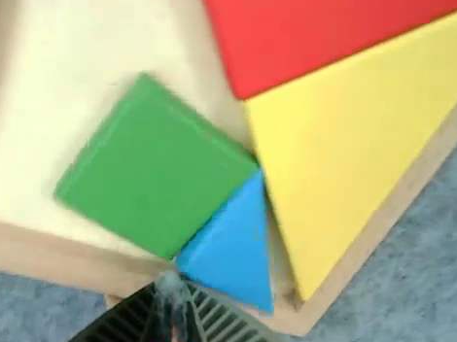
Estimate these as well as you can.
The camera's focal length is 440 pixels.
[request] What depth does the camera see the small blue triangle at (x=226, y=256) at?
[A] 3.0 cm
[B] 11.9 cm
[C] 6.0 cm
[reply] B
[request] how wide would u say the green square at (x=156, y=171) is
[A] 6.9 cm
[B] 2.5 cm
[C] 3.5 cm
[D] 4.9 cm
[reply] C
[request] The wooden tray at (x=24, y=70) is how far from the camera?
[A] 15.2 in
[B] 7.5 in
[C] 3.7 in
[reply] C
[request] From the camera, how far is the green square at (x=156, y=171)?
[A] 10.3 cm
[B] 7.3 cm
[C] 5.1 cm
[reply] A
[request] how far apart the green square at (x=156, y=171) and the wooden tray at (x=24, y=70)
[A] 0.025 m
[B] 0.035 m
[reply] B
